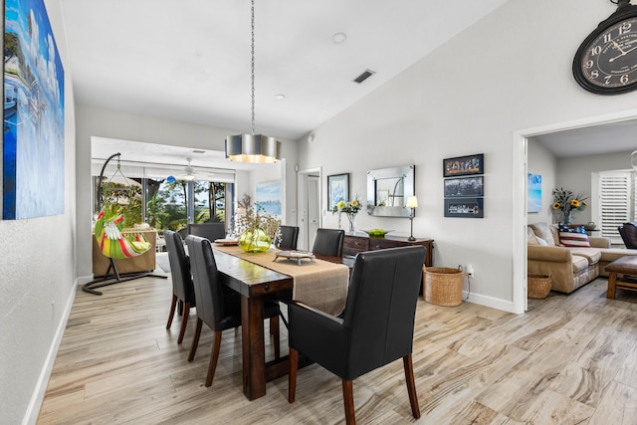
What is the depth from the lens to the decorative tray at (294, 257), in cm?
252.1
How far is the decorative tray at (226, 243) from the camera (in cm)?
347.3
